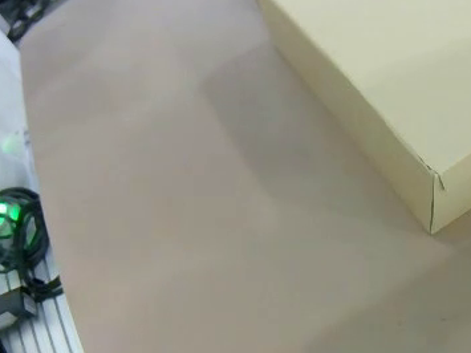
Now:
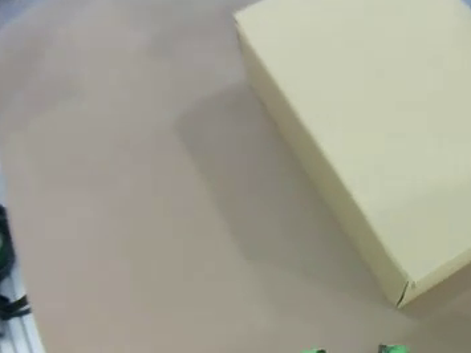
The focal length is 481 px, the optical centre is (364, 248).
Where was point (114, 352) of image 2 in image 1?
[140, 304]
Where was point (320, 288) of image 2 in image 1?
[350, 220]
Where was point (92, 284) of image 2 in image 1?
[119, 240]
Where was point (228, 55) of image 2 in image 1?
[249, 20]
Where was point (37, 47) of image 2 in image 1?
[66, 39]
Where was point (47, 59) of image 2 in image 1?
[76, 47]
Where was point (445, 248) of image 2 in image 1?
[470, 141]
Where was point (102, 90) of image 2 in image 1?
[130, 66]
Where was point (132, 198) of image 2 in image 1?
[159, 155]
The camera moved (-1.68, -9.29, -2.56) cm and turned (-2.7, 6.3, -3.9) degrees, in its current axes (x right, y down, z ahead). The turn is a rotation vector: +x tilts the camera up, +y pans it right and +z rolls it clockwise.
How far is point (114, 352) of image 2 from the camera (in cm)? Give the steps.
In image 1: (140, 304)
Lens distortion: too large to triangulate
Estimated depth ≈ 46.3 cm
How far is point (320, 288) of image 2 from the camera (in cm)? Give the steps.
In image 1: (350, 220)
Lens distortion: small
With the camera's turn undone = (350, 220) rotated by (2.7, -6.3, 3.9) degrees = (299, 194)
Disparity in y = 194 − 288 = -94 px
Pixels from centre = 194 − 248 = -54 px
Depth = (focal length × move down − pixels from centre × move ahead) ÷ disparity = (481 × (-9.29) − (-54) × (-2.56)) ÷ (-94) = (-4468.49 − 138.24) ÷ (-94) = -4606.73 ÷ (-94) = 49.0 cm
